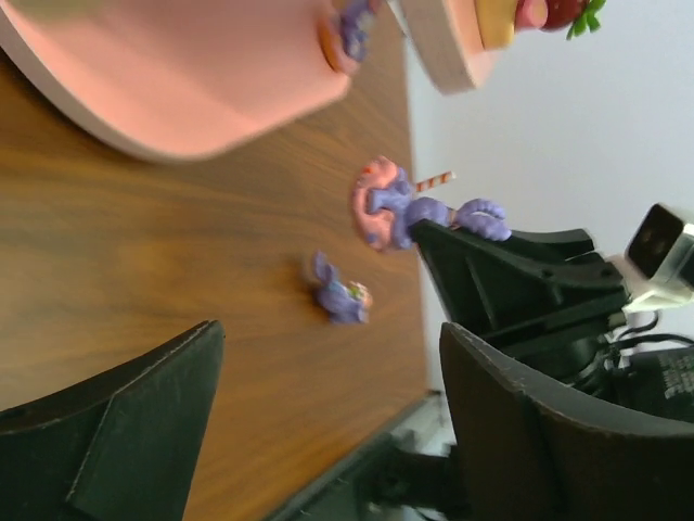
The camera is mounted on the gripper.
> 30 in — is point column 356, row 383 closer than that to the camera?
Yes
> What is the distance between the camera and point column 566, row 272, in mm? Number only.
242
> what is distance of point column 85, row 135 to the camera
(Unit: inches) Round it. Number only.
9
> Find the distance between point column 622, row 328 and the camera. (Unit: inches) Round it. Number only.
9
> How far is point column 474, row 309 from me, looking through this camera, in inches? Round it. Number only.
10
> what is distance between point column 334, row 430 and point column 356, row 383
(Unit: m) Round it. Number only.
0.07
